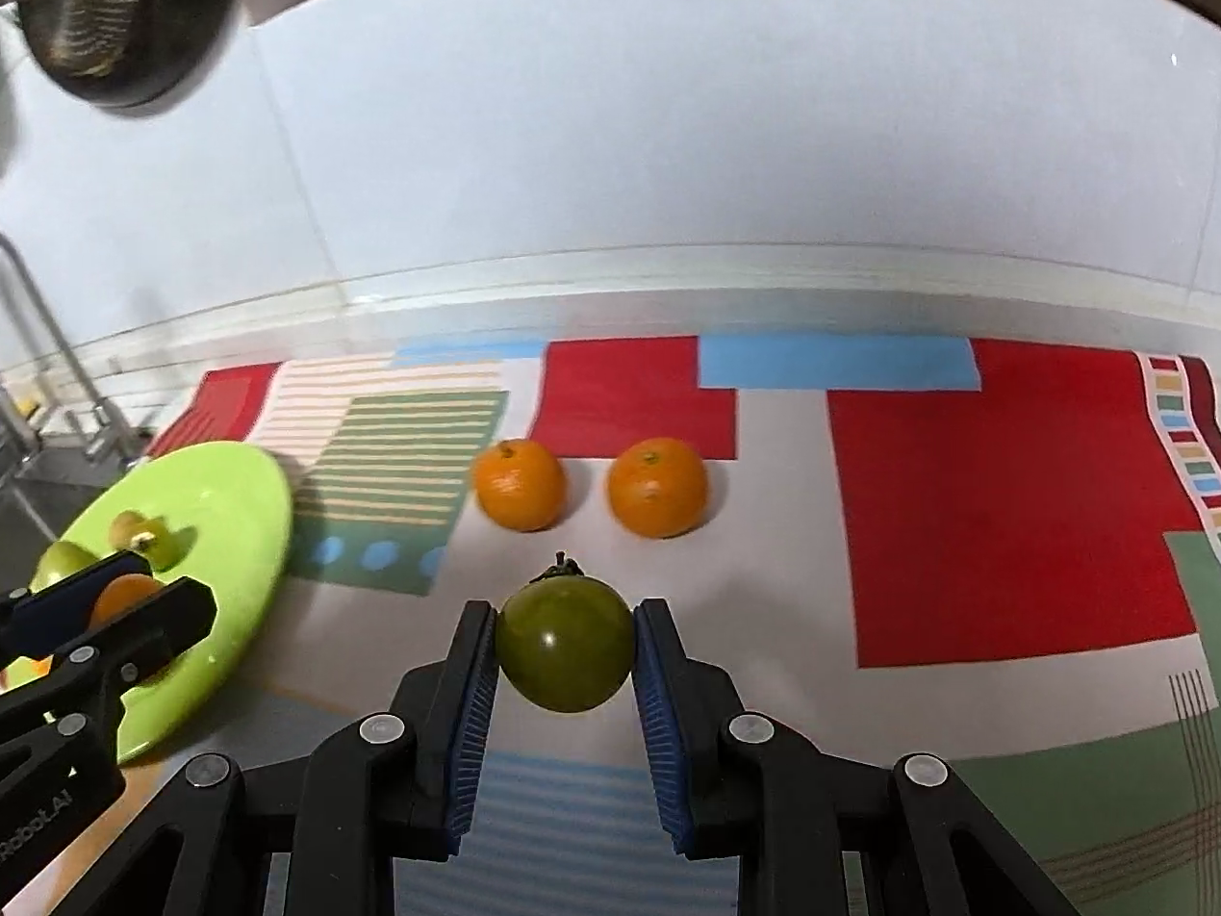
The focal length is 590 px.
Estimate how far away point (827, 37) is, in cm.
20.9
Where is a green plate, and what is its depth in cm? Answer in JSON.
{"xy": [226, 492], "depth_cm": 30.3}
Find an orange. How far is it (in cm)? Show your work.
Location: (659, 487)
Edges: (608, 500), (706, 476)
Apparent size = √((706 − 608)² + (500 − 476)²) = 101 px
True size ≈ 4.0 cm
Depth = focal length × true size ÷ apparent size = 590 × 4.0 ÷ 101 = 23.4 cm
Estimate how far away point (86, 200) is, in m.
0.346
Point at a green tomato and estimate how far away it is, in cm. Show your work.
Location: (563, 635)
Edges: (518, 592), (616, 690)
Apparent size = √((616 − 518)² + (690 − 592)²) = 139 px
True size ≈ 2.7 cm
Depth = focal length × true size ÷ apparent size = 590 × 2.7 ÷ 139 = 11.5 cm
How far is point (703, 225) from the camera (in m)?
0.299
